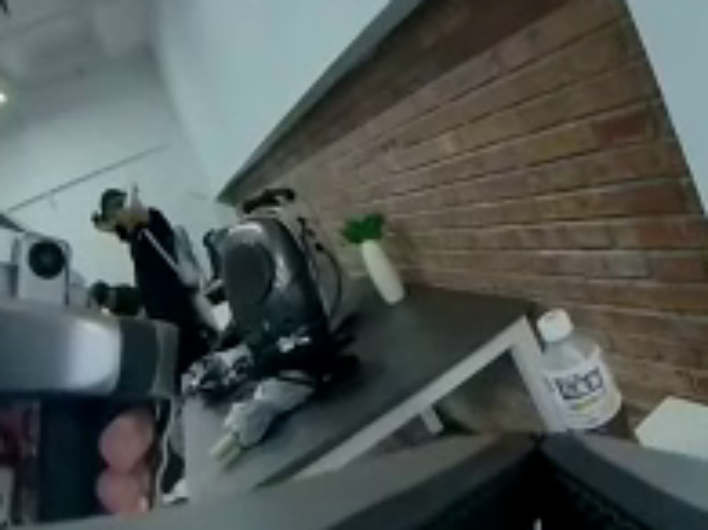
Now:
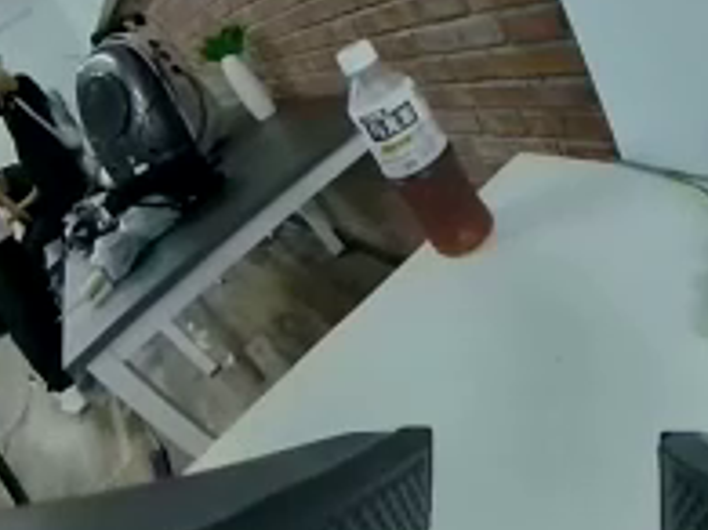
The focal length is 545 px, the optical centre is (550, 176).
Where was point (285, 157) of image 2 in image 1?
[422, 353]
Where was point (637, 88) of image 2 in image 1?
out of view
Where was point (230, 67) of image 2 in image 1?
[368, 250]
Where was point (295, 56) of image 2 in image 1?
[432, 250]
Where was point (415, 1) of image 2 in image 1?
[562, 228]
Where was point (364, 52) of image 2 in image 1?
[558, 323]
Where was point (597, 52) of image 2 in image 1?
out of view
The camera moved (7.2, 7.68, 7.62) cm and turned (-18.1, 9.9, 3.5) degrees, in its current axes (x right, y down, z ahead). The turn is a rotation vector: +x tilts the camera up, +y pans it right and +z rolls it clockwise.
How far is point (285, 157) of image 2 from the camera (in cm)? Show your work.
Match in image 1: (422, 353)
Lens distortion: too large to triangulate
Estimated depth: about 102.3 cm
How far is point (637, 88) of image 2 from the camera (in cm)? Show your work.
Match in image 1: out of view, so can't triangulate
Estimated depth: about 44.8 cm
